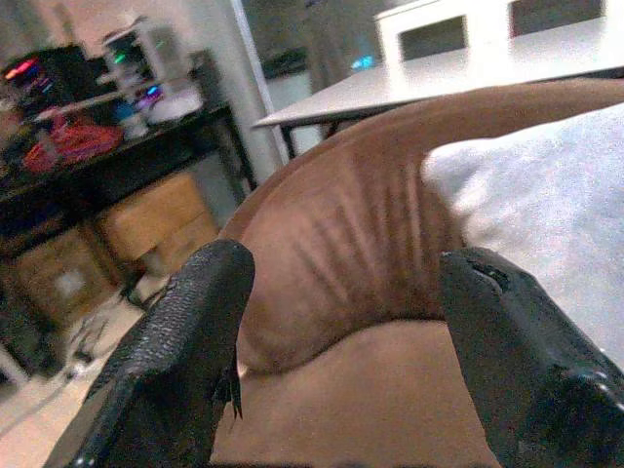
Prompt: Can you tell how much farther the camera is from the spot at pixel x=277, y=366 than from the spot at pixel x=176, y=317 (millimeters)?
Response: 601 millimetres

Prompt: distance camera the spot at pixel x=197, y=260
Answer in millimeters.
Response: 82 millimetres

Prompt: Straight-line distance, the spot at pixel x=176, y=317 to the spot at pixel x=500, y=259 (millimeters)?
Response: 64 millimetres

